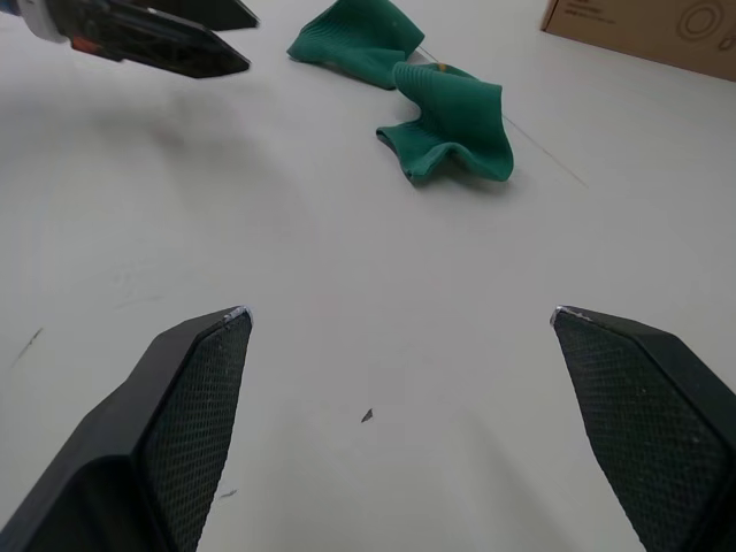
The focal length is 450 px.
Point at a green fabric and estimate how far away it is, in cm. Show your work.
Pixel: (363, 37)
Edge pixels: (313, 20), (412, 52)
Apparent span = sqrt((412 - 313)**2 + (52 - 20)**2) = 104 px
True span ~ 9.5 cm
Depth = focal length * true span / apparent span = 450 * 9.5 / 104 = 41.1 cm
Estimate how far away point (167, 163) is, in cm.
29.1
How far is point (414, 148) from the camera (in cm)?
32.7
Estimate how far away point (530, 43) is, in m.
0.514
